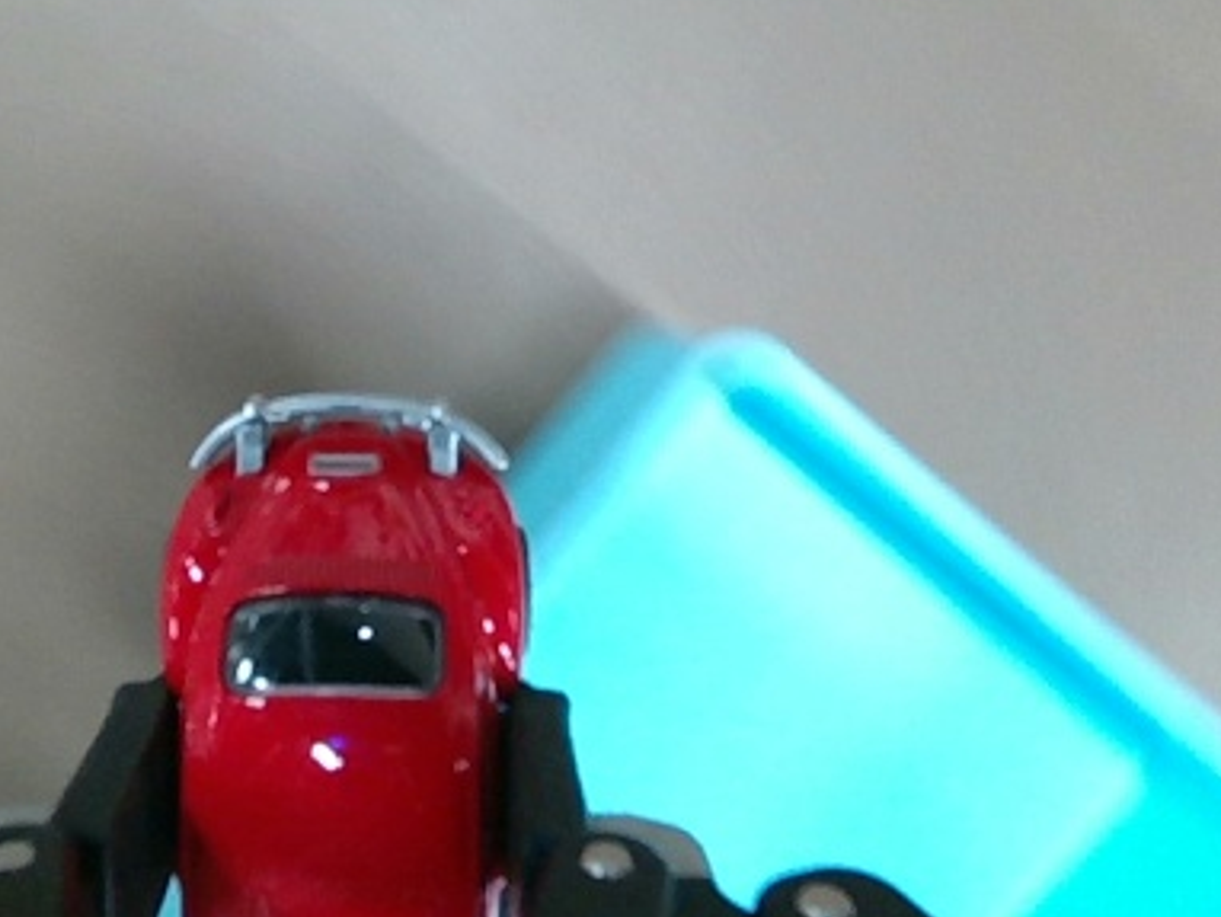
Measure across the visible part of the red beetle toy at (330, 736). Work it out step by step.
Actual span: about 3.6 cm
Edges: (180, 736), (500, 736)
Span in the image = 500 - 180 = 320 px
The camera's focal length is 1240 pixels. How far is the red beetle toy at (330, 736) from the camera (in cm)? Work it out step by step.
Depth = focal length * actual span / span in the image = 1240 * 3.6 / 320 = 13.9 cm
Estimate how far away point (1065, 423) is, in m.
0.37
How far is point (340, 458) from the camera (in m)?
0.16
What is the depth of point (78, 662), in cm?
36.7
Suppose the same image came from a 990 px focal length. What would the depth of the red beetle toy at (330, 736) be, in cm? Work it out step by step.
Depth = focal length * actual span / span in the image = 990 * 3.6 / 320 = 11.1 cm
